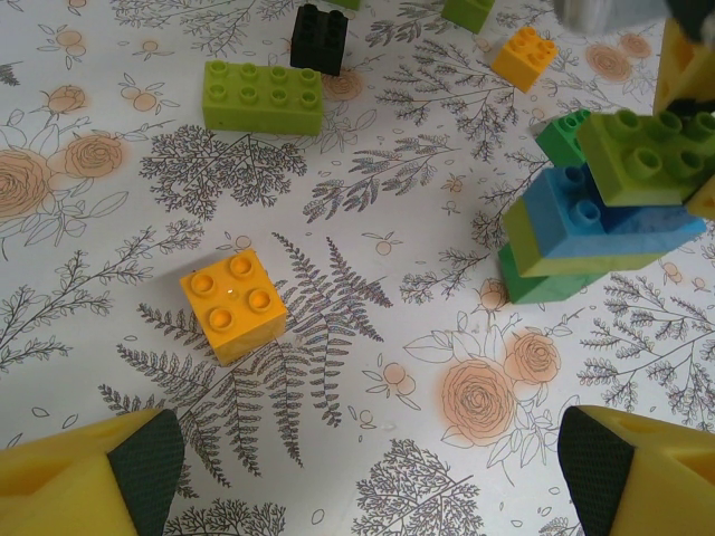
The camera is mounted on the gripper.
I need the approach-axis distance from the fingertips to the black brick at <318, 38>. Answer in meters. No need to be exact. That'd be 0.23 m.
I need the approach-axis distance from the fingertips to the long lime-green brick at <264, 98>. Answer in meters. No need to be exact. That'd be 0.18 m.
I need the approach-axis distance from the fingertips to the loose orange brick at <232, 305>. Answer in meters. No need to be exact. That'd be 0.08 m.
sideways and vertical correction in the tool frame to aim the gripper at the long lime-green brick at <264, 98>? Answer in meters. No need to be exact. The gripper should go 0.06 m to the left and 0.05 m up.
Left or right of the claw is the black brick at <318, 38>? Left, no doubt.
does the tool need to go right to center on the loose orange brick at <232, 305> no
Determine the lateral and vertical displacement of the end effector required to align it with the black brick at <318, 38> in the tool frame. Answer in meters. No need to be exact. To center the black brick at <318, 38> on the tool axis, the gripper moves 0.03 m to the left and 0.08 m up.
